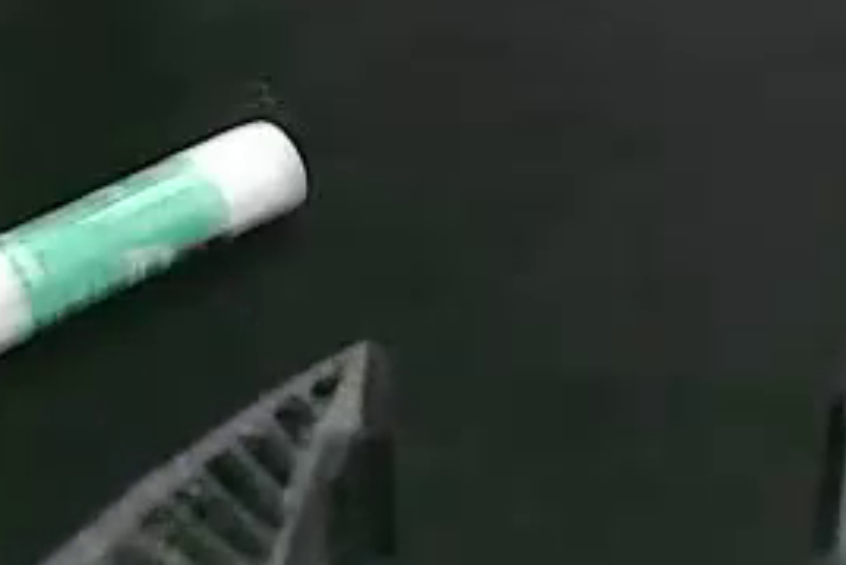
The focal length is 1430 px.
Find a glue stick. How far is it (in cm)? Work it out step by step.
Pixel: (108, 238)
Edge pixels: (88, 195), (128, 284)
Size in pixels = √((128 - 88)² + (284 - 195)²) = 98 px
True size ≈ 2.0 cm
Distance from the camera = focal length · true size / size in pixels = 1430 · 2.0 / 98 = 29.2 cm
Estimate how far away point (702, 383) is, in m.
0.321
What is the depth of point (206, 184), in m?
0.307
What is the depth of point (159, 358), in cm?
29.4
